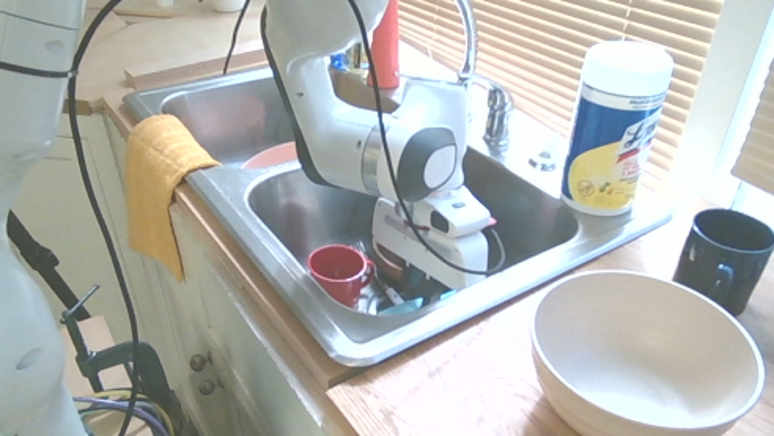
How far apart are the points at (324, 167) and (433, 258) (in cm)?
19.7
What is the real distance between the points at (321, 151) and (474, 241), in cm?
21.7
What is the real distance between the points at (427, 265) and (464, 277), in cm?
7.3
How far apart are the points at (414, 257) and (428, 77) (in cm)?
24.5
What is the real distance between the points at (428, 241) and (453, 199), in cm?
7.1
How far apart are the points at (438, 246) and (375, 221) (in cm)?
13.4
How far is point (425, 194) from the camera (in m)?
0.689
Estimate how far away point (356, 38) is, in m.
0.528
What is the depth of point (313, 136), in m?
0.700
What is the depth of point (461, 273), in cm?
76.4
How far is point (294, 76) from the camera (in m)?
0.623
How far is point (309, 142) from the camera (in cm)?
70.6
